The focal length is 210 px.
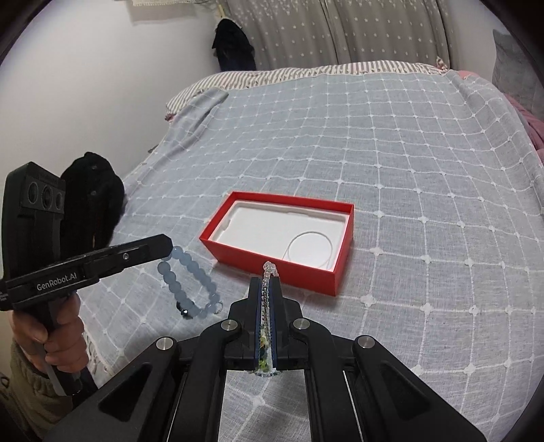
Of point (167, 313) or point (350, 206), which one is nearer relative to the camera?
point (350, 206)

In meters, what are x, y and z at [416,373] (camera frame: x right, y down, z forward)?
(0.144, 0.138, 0.123)

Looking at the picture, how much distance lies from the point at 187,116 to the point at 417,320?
1088 mm

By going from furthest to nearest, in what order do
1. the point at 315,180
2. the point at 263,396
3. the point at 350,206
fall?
the point at 315,180, the point at 350,206, the point at 263,396

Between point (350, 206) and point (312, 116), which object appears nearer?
point (350, 206)

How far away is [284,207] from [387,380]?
24.4cm

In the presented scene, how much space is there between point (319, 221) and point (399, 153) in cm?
31.8

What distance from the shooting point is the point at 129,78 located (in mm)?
1168

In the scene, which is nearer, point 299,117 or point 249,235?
point 249,235

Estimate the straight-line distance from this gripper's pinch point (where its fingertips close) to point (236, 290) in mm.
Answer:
146

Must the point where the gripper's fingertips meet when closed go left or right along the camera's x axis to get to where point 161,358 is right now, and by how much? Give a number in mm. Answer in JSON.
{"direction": "left", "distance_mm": 37}

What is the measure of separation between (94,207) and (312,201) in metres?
0.556

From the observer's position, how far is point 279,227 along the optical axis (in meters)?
0.266

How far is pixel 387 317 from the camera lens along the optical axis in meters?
0.178

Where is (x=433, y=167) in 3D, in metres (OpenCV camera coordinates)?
(0.344, -0.126, 0.310)

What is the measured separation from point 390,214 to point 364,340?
26.6 cm

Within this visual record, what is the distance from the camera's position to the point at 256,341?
7.2 cm

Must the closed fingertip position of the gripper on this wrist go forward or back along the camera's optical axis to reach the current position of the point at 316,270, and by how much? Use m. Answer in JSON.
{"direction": "forward", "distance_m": 0.061}

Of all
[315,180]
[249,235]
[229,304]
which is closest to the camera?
[229,304]

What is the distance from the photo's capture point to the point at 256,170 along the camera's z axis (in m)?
0.461

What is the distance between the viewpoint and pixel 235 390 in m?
0.169

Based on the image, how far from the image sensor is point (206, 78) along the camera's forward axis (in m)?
0.928

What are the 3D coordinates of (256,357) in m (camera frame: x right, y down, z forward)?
(-0.003, 0.047, 0.066)

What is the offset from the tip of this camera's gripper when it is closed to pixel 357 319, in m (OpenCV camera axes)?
(0.095, 0.058, 0.061)

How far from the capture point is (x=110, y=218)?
1.587ft

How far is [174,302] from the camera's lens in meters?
0.270

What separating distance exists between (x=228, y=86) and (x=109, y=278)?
3.266 feet
